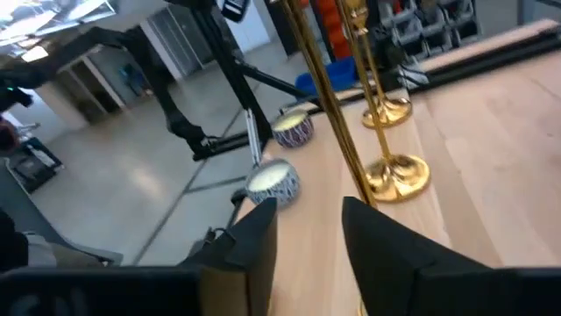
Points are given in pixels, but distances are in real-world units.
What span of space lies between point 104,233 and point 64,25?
4.269 metres

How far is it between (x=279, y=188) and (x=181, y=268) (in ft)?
0.904

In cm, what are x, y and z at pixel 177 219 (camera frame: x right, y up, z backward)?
(-88.4, -51.1, -239.1)

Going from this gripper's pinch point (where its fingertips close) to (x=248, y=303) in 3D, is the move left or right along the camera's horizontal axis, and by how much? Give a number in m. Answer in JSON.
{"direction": "left", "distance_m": 0.017}

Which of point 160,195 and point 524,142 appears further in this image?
point 160,195

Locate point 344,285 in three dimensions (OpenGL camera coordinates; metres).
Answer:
(0.049, -0.098, -0.219)

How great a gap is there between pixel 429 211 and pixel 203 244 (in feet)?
1.254

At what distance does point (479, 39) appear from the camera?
2.031 meters

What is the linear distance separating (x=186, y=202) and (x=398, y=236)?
2.698 m

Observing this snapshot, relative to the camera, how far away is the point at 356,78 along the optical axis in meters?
2.327

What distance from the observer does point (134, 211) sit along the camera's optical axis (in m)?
2.905

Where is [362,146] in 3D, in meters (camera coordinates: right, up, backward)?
(0.102, 0.017, -0.355)

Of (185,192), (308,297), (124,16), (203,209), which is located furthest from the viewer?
(124,16)

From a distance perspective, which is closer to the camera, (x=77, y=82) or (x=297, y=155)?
(x=297, y=155)

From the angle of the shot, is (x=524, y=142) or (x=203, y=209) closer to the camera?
(x=524, y=142)

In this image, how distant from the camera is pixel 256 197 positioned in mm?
316

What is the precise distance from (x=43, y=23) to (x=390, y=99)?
6.433m

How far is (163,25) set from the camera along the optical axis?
5483 millimetres

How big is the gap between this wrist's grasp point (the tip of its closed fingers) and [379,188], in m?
0.187

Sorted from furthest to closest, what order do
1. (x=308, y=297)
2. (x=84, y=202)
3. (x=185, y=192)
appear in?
(x=84, y=202)
(x=185, y=192)
(x=308, y=297)

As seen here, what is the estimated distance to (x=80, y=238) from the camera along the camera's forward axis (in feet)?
9.607

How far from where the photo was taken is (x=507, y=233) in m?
0.338

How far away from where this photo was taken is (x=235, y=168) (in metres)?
2.704

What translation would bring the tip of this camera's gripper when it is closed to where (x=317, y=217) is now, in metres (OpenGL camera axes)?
(0.027, -0.041, -0.183)

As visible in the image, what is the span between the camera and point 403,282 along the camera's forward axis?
0.201ft

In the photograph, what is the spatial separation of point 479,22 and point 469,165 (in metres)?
2.161

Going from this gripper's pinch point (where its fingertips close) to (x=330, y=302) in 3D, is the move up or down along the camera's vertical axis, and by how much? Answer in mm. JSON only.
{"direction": "down", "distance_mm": 90}
